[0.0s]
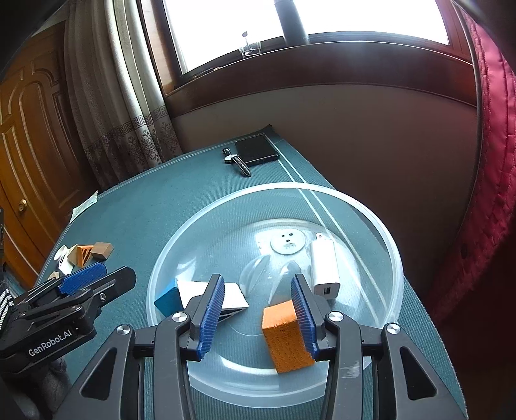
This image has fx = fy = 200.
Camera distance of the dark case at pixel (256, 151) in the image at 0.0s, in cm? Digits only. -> 40.4
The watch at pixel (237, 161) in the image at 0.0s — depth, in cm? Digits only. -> 36.6
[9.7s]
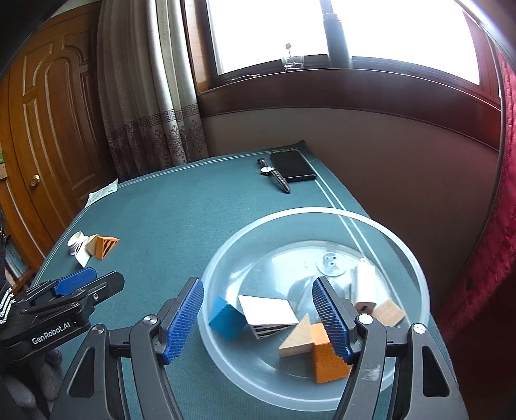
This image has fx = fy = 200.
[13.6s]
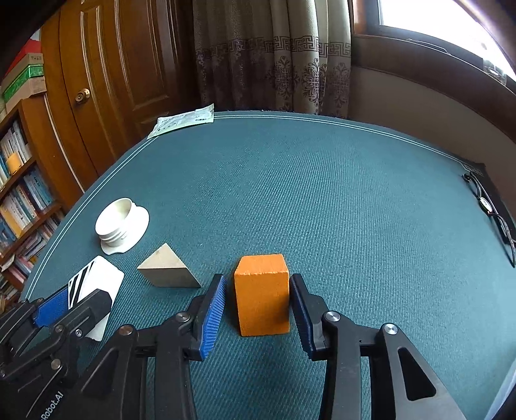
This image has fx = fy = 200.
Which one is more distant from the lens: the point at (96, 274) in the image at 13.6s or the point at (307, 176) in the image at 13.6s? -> point at (307, 176) in the image at 13.6s
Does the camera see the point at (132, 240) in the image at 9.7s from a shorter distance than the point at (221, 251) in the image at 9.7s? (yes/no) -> No
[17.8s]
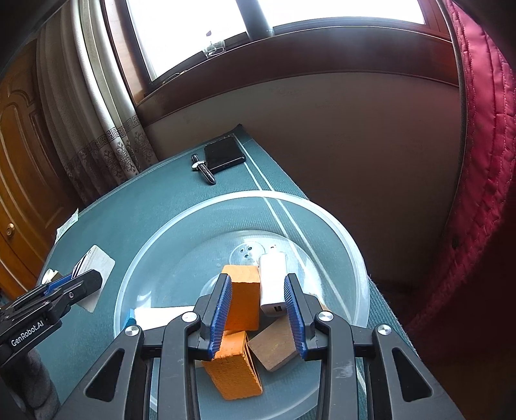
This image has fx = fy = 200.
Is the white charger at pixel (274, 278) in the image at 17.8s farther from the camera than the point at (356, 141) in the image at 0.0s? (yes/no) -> No
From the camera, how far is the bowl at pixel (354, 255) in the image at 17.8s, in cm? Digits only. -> 13.0
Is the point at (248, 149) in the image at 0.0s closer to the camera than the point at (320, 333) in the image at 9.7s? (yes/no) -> No
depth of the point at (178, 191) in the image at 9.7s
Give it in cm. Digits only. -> 42.9
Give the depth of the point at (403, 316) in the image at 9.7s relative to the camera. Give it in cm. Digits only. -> 13.3
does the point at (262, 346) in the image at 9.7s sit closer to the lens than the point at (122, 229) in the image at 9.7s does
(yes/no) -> Yes
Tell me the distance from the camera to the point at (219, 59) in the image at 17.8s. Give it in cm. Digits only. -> 37.0
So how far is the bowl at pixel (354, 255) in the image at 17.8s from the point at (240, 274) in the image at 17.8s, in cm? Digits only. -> 8.4
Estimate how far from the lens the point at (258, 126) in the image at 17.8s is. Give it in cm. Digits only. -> 49.0
